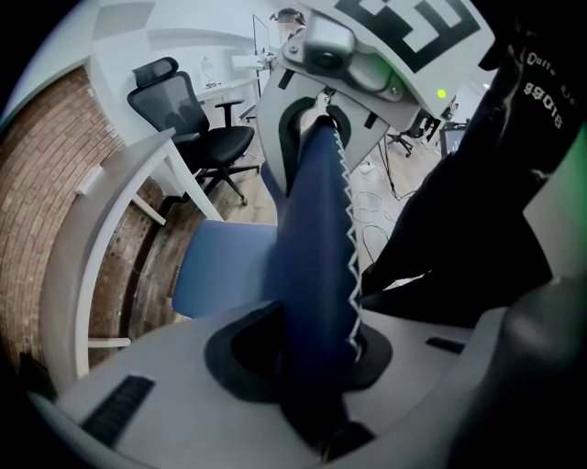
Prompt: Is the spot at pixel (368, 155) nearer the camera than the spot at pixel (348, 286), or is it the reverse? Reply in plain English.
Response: The spot at pixel (348, 286) is closer to the camera.

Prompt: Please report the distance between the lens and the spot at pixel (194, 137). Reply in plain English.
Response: Its depth is about 51.4 centimetres.

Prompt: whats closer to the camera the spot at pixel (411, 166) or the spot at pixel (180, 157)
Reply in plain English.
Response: the spot at pixel (180, 157)

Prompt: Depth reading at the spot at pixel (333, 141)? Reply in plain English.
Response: Somewhere near 9.1 centimetres.

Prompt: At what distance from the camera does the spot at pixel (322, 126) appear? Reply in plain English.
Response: About 9.2 centimetres.

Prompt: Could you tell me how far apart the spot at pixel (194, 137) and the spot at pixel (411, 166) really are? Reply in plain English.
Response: Straight line: 235.3 centimetres.

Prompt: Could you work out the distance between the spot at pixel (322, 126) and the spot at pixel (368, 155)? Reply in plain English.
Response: 185.3 centimetres

